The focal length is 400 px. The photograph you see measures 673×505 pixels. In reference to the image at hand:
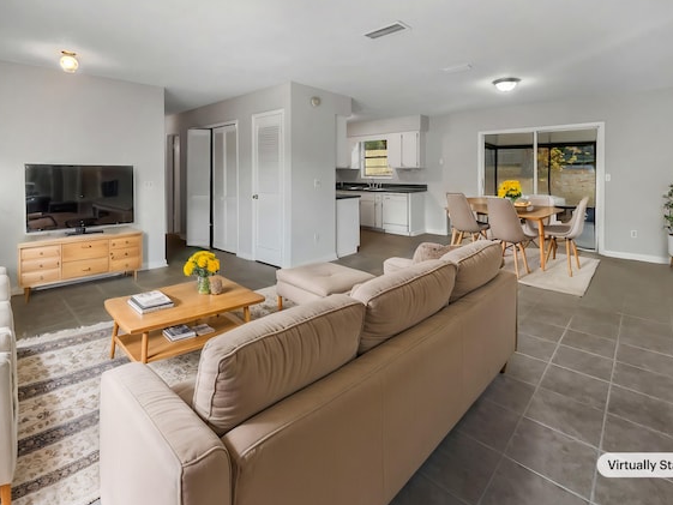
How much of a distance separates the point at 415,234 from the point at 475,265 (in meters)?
6.20

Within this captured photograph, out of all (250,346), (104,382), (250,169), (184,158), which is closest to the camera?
(250,346)

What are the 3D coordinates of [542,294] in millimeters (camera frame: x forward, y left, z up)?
(4076, -2128, -434)

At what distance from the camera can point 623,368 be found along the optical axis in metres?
2.51

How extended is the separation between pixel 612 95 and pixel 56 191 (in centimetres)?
736

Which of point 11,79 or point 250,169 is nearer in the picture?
point 11,79

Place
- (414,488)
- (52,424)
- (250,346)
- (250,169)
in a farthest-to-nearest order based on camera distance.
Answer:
(250,169) > (52,424) > (414,488) > (250,346)

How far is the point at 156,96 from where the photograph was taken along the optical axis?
17.6 ft

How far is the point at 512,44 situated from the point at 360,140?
5587mm

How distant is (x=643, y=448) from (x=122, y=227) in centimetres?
555

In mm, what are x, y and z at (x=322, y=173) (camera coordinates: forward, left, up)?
(5629, 193, 1095)

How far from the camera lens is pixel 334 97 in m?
5.75

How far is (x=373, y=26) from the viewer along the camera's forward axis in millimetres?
3323

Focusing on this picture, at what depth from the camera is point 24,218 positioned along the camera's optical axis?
4533 mm

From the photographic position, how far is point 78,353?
2834 millimetres

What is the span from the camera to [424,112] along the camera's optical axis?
7.47 m

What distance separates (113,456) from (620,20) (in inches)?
168

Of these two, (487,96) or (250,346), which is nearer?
(250,346)

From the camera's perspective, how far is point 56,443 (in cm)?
190

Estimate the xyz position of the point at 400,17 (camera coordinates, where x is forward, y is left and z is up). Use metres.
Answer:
(3.13, -0.50, 1.82)

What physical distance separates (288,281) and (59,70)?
372cm

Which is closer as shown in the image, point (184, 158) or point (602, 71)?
point (602, 71)

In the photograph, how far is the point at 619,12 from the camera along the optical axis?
299 cm
